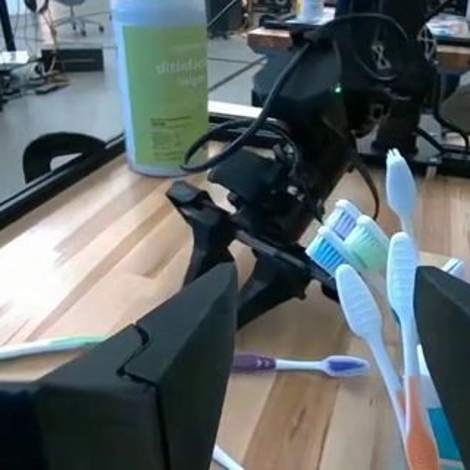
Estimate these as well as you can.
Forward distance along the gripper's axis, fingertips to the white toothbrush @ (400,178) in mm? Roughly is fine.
124
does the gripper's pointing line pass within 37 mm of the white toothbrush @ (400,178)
no
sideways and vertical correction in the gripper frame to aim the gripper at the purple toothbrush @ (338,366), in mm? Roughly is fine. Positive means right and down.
31, 169
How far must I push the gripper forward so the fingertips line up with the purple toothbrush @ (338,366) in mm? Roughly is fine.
188
